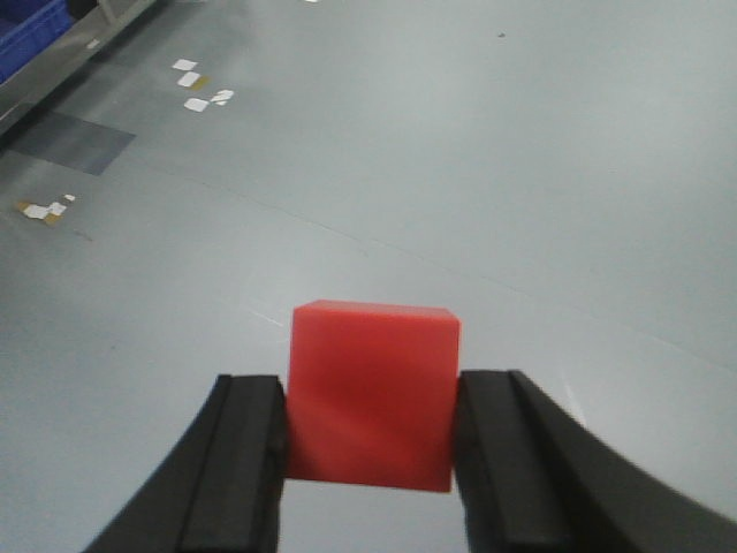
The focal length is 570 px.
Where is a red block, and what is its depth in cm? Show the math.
Location: (374, 368)
Opposite edges: (288, 389), (455, 401)
Size in pixels = √((455 − 288)² + (401 − 389)²) = 167 px
Physical size ≈ 3.1 cm
Depth = focal length × physical size ÷ size in pixels = 570 × 3.1 ÷ 167 = 10.6 cm
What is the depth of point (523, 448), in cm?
9.1
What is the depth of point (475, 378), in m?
0.11
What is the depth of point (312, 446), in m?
0.11
